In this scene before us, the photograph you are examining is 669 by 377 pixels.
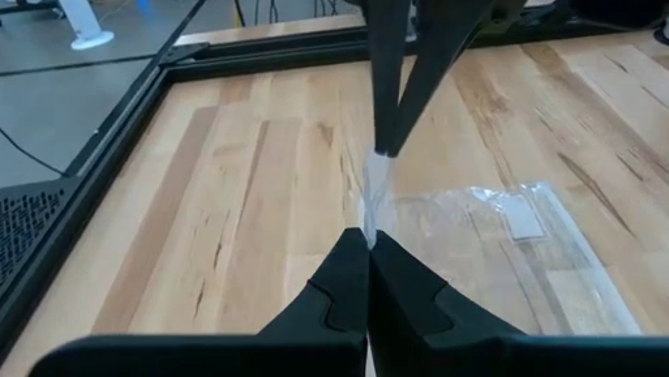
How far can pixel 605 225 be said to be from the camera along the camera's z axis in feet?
1.018

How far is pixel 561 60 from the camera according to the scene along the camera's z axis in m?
0.501

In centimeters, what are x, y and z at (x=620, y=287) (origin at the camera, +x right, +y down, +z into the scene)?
(18.2, 6.3, 27.1)

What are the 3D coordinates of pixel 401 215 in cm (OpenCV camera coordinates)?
(5.3, 2.2, 34.1)

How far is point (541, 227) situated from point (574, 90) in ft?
0.706

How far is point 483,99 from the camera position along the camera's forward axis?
17.99 inches

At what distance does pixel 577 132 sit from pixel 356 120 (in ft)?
0.701

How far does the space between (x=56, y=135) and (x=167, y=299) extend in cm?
223.8

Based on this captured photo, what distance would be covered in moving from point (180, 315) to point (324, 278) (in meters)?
0.254

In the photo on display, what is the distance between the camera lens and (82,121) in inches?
85.77

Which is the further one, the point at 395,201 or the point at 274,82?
the point at 274,82

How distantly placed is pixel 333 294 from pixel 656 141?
1.380 ft

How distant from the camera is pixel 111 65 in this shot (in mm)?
2722

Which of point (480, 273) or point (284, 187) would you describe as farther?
point (284, 187)

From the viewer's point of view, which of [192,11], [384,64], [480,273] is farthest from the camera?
[192,11]

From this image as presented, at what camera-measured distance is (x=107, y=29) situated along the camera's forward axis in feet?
10.866

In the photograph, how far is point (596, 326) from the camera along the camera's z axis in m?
0.254

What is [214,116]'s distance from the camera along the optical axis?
19.63 inches

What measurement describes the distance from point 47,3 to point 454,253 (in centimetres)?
437.3

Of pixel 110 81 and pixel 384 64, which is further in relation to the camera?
pixel 110 81

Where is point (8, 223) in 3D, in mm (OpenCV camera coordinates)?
(-495, 53, 630)

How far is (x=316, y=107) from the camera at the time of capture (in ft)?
1.596

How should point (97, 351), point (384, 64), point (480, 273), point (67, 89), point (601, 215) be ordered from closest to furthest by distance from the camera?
point (97, 351) → point (384, 64) → point (480, 273) → point (601, 215) → point (67, 89)
